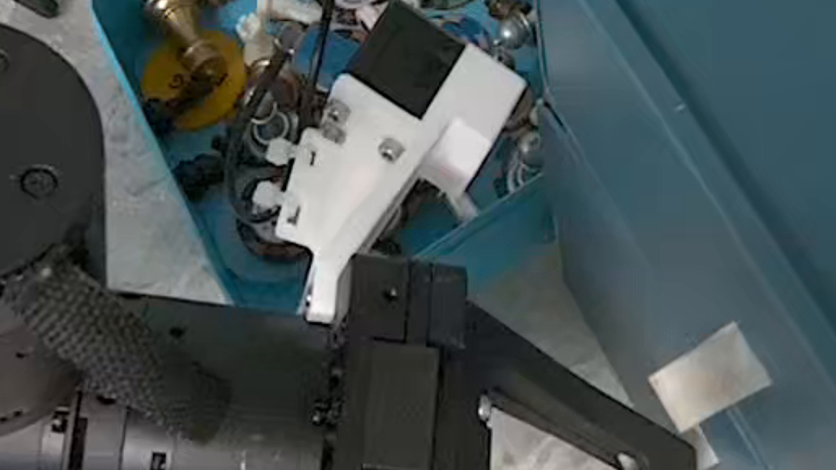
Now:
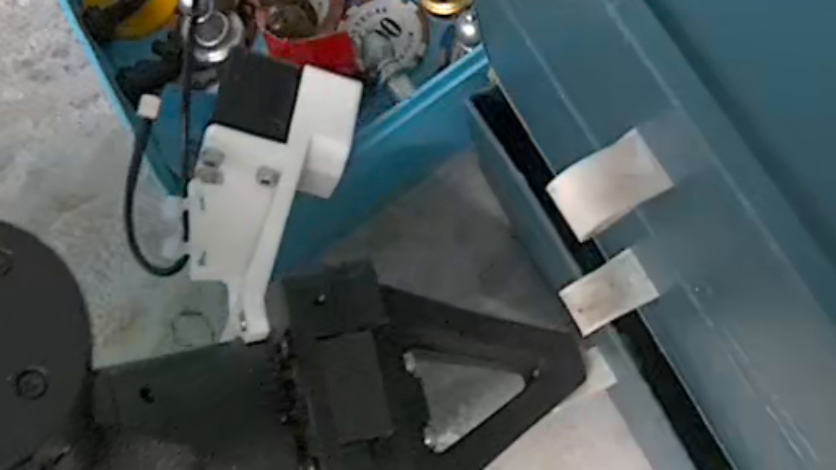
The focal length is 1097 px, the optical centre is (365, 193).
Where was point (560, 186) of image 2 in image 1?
[659, 379]
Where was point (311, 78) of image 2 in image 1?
moved
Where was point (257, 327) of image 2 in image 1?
moved
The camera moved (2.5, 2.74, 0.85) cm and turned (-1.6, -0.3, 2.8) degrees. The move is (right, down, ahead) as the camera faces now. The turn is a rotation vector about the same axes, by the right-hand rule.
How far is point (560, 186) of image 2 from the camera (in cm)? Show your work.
Match in image 1: (659, 379)
Lens distortion: small, but non-square pixels can throw off triangulation
Depth by eye ≈ 21.9 cm
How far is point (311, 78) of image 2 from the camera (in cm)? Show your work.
Match in image 1: it moved, so can't triangulate
Depth by eye ≈ 33.7 cm
